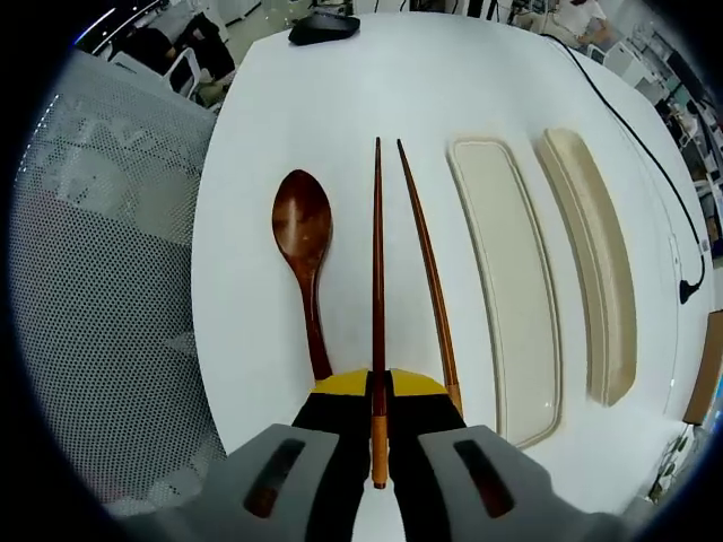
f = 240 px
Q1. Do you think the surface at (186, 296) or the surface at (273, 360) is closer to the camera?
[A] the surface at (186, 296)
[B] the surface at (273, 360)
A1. B

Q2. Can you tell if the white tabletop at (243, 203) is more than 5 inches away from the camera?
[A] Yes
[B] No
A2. A

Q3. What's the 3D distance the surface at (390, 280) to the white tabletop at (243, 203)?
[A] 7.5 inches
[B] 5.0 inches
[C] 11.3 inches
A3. B

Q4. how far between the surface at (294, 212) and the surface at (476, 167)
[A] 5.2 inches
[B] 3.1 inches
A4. A

